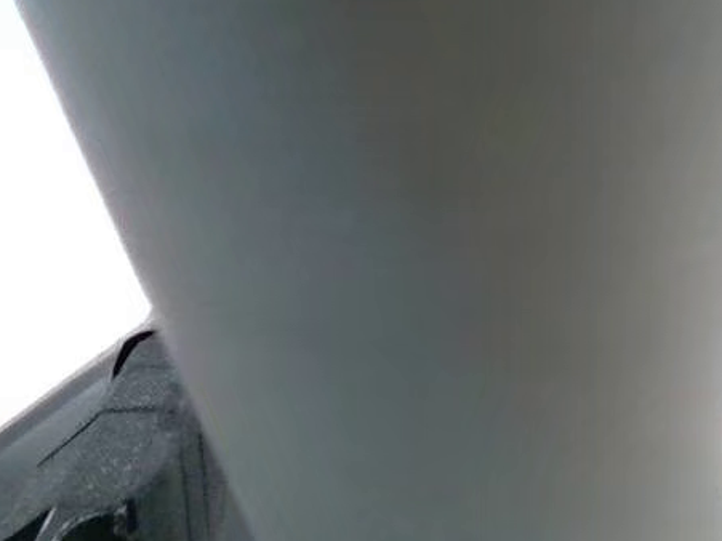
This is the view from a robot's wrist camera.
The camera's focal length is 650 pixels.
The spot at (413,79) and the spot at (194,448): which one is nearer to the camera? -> The spot at (413,79)
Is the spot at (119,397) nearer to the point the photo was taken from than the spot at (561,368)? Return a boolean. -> False
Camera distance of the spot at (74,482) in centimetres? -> 6.2 centimetres
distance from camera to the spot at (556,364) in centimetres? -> 4.9 centimetres
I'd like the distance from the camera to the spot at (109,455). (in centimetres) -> 6.4 centimetres
